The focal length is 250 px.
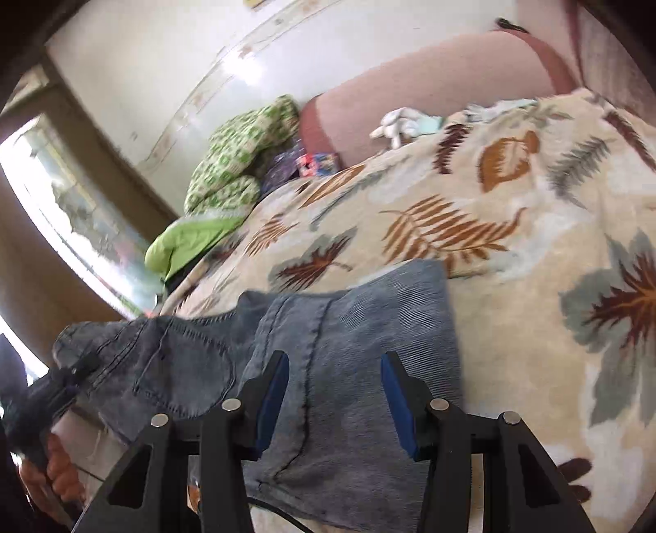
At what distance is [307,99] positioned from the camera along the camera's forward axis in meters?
0.722

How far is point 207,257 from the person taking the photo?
2.066ft

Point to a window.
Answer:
(53, 205)

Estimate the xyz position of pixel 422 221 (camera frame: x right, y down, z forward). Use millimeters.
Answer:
(104, -79, 272)

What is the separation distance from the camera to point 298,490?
0.404 ft

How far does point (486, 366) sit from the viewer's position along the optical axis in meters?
0.134

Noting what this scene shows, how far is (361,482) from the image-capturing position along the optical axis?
112 mm

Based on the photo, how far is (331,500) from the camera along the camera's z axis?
0.357ft

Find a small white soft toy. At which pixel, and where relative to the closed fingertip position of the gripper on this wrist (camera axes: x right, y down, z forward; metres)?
[400,121], offset (0.154, -0.420, 0.339)

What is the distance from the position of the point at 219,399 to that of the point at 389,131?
597 mm

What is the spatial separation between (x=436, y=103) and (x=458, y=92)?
65 millimetres

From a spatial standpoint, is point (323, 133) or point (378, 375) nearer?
point (378, 375)

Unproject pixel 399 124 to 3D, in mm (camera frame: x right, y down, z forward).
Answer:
(152, -378, 472)

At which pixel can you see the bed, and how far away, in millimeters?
(513, 246), 177 millimeters

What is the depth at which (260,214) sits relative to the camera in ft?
2.088

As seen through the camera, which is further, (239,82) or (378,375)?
(239,82)

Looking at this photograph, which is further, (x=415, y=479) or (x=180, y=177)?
(x=180, y=177)

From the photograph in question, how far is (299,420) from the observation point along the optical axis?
16.4 cm

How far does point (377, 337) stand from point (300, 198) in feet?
1.593

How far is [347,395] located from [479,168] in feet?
1.065
